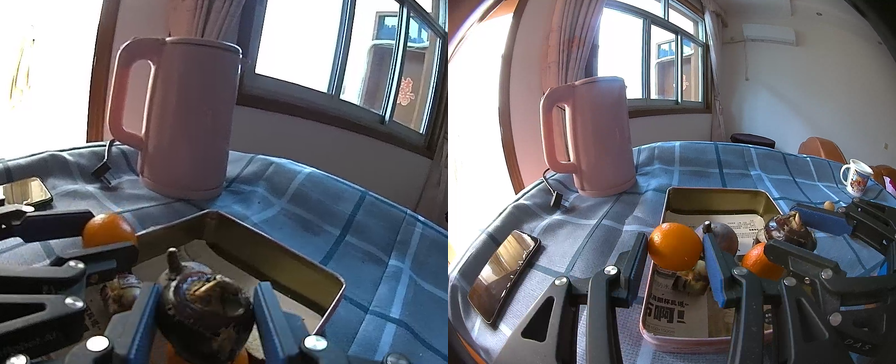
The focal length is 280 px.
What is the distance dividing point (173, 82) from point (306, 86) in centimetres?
113.7

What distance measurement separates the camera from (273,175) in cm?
46.1

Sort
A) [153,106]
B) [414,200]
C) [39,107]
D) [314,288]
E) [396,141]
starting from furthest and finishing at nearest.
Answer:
[414,200]
[396,141]
[39,107]
[153,106]
[314,288]

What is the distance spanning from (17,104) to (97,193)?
1145mm

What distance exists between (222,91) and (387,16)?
1.781 metres

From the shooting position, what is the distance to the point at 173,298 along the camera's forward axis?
0.331 ft

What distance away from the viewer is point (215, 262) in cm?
26.6

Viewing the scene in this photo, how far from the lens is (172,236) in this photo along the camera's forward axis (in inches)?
9.58

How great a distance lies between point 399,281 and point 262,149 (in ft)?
3.481

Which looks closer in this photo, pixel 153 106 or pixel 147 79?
pixel 153 106

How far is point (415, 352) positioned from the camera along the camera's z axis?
7.13 inches

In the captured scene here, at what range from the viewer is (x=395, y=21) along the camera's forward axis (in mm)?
1423

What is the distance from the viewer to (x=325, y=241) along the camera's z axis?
34.8 cm

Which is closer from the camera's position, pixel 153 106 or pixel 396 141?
pixel 153 106

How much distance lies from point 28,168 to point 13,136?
1068 millimetres

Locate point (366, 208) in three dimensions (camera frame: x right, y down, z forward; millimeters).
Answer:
(214, 33, 385)

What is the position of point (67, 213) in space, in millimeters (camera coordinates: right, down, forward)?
(-97, 17, 156)

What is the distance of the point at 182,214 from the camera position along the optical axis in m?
0.354

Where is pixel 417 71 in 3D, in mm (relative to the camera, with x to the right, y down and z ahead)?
(1498, -905, 1700)

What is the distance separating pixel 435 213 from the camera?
6.130 feet

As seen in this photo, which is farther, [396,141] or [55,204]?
[396,141]

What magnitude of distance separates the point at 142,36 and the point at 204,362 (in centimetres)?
109.8

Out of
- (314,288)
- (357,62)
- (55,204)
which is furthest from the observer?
(357,62)
